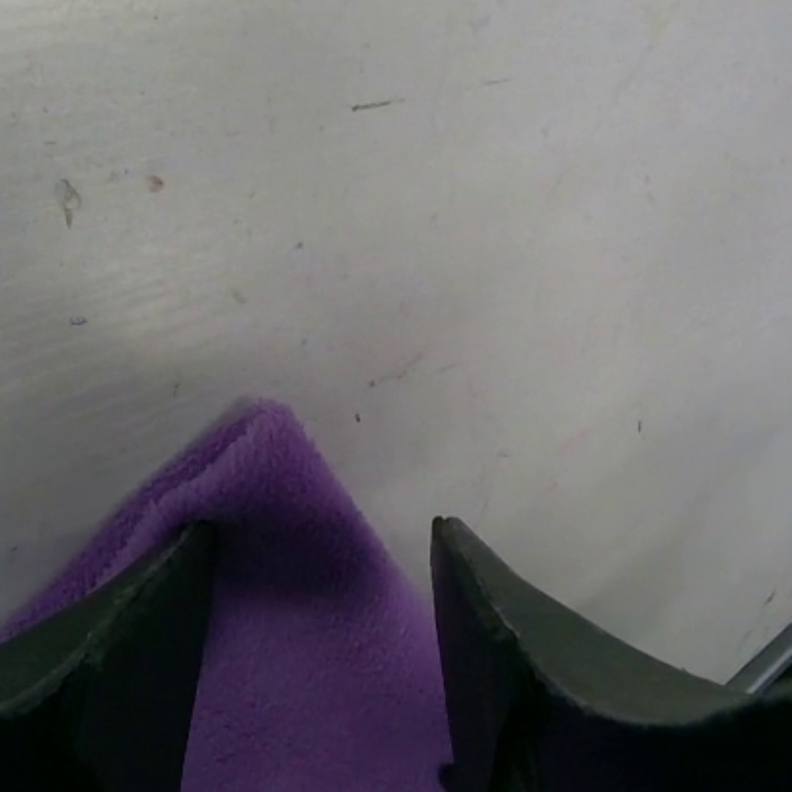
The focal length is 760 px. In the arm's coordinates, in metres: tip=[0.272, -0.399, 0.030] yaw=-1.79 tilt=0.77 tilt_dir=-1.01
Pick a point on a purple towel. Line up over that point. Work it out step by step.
Purple towel: pixel (320, 746)
Going straight down, the gripper lands at: (287, 500)
Offset right in the image ≈ 0.007 m
Offset up in the image ≈ -0.067 m
Image right, in the arm's axes = (cos(yaw), sin(yaw)) = (cos(-1.79), sin(-1.79)) = (-0.217, -0.976)
Image up, in the arm's axes = (-sin(yaw), cos(yaw)) = (0.976, -0.217)
Move = offset right × image right + offset up × image up = 0.007 × (-0.217, -0.976) + (-0.067) × (0.976, -0.217) = (-0.067, 0.008) m
New position = tip + move = (0.272, -0.399) + (-0.067, 0.008) = (0.205, -0.391) m
Length of the move = √((-0.067)² + 0.008²) = 0.067 m
Lined up to begin with (within 0.02 m)? 0.067 ≥ 0.02, so no
